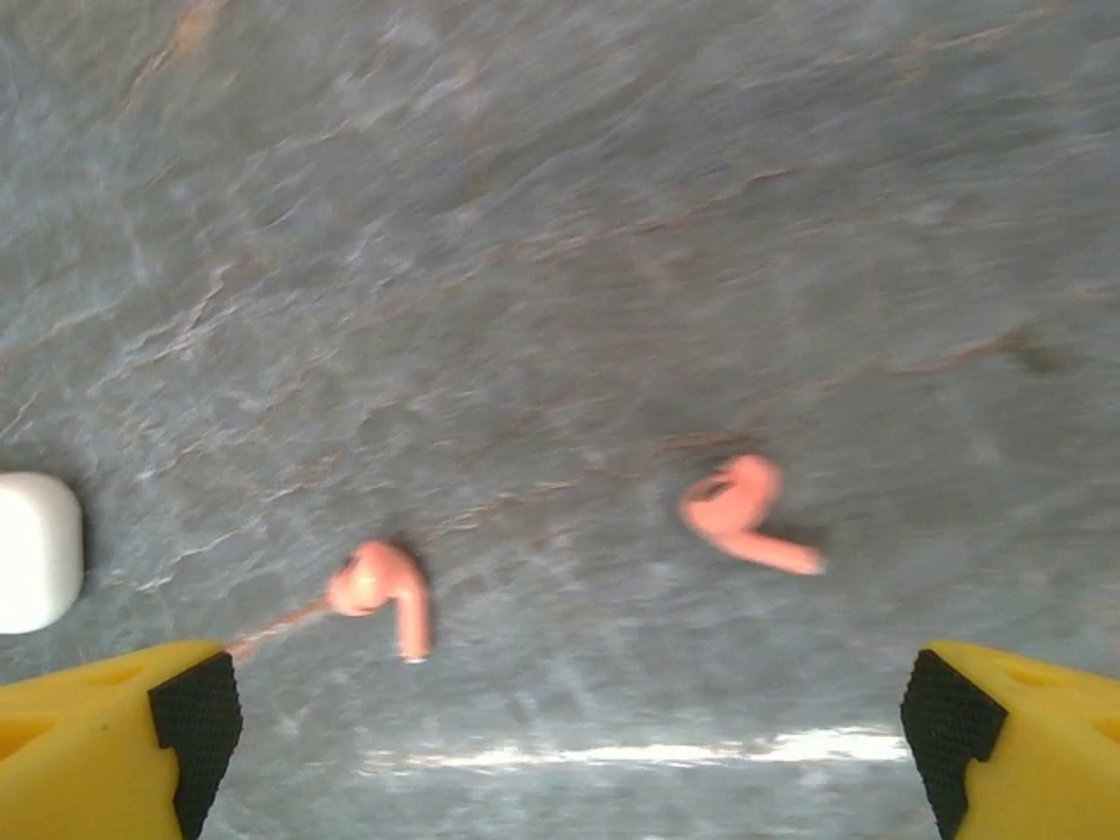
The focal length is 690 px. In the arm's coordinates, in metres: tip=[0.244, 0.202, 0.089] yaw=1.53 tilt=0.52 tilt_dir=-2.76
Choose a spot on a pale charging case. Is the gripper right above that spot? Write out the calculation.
Pale charging case: at (41, 511)
Going straight down, the gripper lands at: (640, 564)
Gap right in the picture ~ -0.167 m
Gap up in the picture ~ 0.010 m
Picture right, in the arm's axes = (cos(yaw), sin(yaw)) = (cos(1.53), sin(1.53)) = (0.041, 0.999)
Picture up, in the arm's axes = (-sin(yaw), cos(yaw)) = (-0.999, 0.041)
Move = gap right * picture right + gap up * picture up = -0.167 * (0.041, 0.999) + 0.010 * (-0.999, 0.041) = (-0.017, -0.166) m
Goal = tip + move = (0.244, 0.202) + (-0.017, -0.166) = (0.227, 0.036) m
Length of the move = sqrt((-0.017)**2 + (-0.166)**2) = 0.167 m
Lined up (within 0.02 m)? 0.167 >= 0.02, so no
